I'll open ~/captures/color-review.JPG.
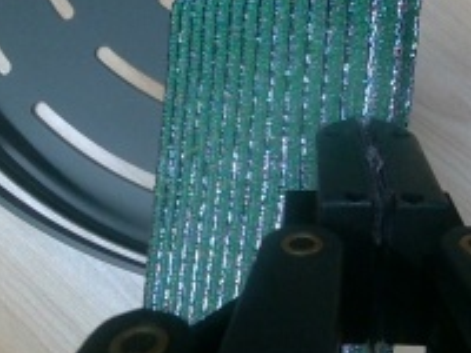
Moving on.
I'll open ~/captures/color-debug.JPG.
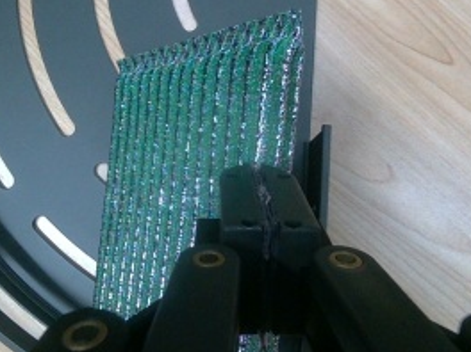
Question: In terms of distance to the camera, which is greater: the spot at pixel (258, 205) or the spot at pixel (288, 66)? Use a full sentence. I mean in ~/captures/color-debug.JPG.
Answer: Between the spot at pixel (258, 205) and the spot at pixel (288, 66), the greater distance from the camera belongs to the spot at pixel (288, 66).

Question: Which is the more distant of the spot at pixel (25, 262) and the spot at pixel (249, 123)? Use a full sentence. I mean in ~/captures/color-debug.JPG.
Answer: Seen from the camera, of the spot at pixel (25, 262) and the spot at pixel (249, 123) the further one is the spot at pixel (25, 262).

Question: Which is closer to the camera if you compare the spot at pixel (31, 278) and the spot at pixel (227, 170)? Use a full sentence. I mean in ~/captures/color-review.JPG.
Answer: Of the spot at pixel (31, 278) and the spot at pixel (227, 170), the camera is closer to the spot at pixel (227, 170).

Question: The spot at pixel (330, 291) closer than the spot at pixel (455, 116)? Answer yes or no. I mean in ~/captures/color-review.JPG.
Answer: Yes

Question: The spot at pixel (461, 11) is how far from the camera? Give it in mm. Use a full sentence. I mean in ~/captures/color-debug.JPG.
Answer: The camera is separated from the spot at pixel (461, 11) by 197 millimetres.

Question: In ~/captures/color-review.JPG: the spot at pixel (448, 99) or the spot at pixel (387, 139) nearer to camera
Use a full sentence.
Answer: Of the spot at pixel (448, 99) and the spot at pixel (387, 139), nearest the camera position is the spot at pixel (387, 139).

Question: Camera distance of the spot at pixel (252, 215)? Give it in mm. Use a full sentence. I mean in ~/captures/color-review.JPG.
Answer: The depth of the spot at pixel (252, 215) is 144 millimetres.

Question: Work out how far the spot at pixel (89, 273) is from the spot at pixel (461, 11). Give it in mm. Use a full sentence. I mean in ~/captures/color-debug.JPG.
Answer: The estimated distance from the spot at pixel (461, 11) to the spot at pixel (89, 273) is 223 millimetres.

